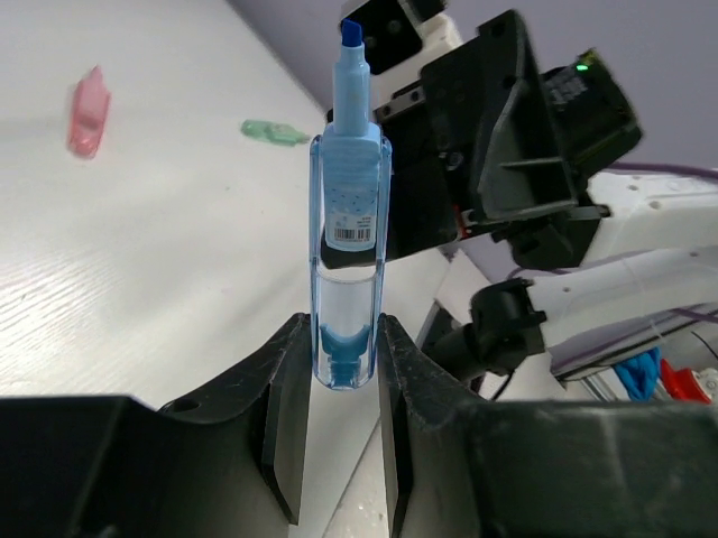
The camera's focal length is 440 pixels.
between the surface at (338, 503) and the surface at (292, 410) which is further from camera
the surface at (338, 503)
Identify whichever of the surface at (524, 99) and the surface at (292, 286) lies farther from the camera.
The surface at (292, 286), by depth.
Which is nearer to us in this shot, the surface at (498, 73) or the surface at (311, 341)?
It's the surface at (311, 341).
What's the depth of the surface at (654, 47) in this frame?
It's roughly 22.3 inches from the lens.
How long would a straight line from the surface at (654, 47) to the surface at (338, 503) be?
~26.1 inches
